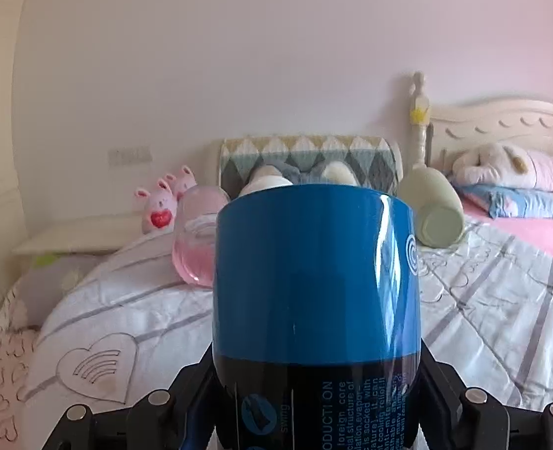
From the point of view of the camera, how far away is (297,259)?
7.3 centimetres

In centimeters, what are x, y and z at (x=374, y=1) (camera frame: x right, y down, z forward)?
(38.2, -100.1, 102.5)

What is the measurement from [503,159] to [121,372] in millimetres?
1328

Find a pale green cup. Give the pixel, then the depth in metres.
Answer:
(432,209), 0.296 metres

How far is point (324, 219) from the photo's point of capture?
0.249ft

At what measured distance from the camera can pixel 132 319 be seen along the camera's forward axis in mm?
206

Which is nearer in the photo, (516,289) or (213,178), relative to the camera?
(516,289)

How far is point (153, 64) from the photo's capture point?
3.944 feet

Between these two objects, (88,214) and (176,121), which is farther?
(88,214)

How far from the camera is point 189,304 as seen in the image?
0.736ft

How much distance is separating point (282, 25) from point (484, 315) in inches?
52.05

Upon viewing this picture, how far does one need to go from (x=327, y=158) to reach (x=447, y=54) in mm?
782

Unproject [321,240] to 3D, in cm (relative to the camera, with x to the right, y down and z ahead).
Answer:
(1.1, 0.4, 7.4)

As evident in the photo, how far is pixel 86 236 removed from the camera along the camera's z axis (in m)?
1.198

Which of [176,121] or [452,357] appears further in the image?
[176,121]

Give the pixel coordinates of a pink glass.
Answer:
[195,249]

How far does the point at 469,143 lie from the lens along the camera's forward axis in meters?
1.150

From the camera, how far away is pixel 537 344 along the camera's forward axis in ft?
0.447

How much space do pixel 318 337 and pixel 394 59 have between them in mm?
1373
